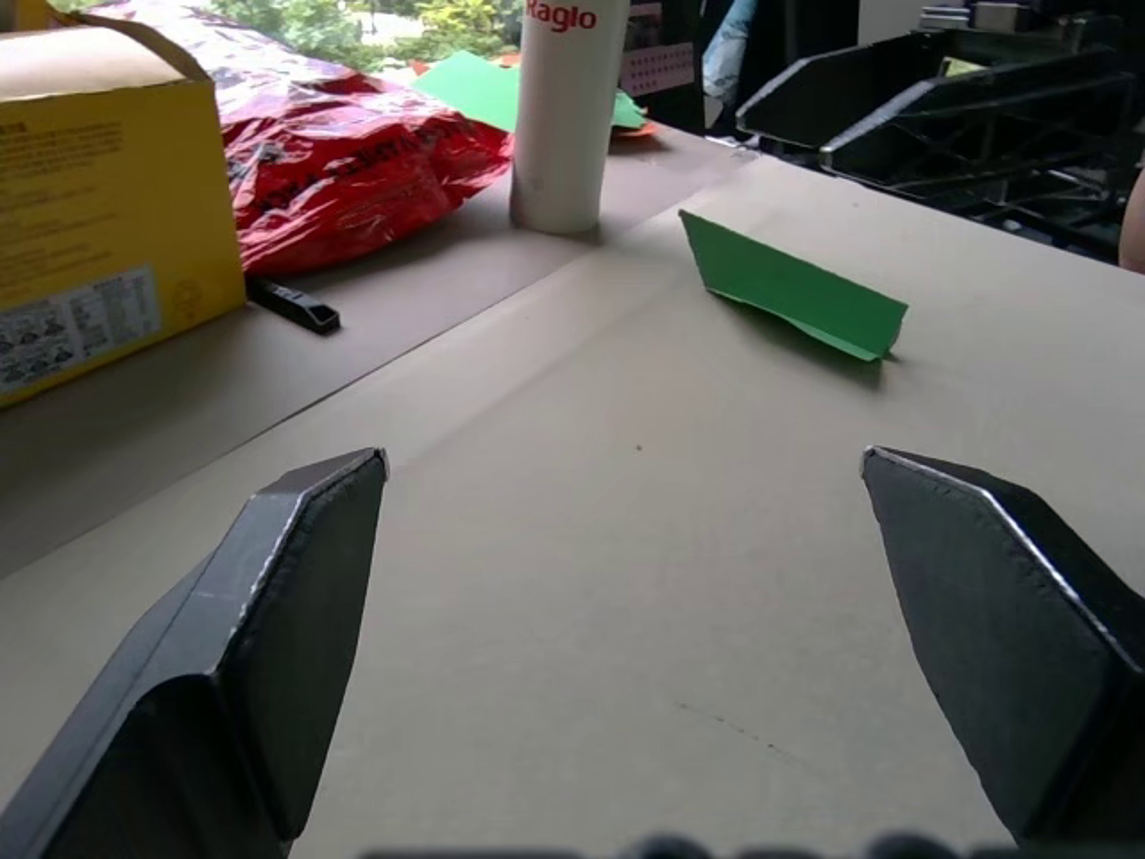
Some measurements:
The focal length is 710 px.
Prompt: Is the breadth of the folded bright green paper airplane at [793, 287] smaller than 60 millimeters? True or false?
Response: true

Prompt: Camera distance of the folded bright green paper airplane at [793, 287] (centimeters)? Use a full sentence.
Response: The folded bright green paper airplane at [793, 287] lies at roughly 37.4 centimeters from the camera.

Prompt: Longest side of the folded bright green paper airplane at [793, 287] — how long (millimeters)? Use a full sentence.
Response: Measured end to end, the folded bright green paper airplane at [793, 287] is approximately 118 millimeters.

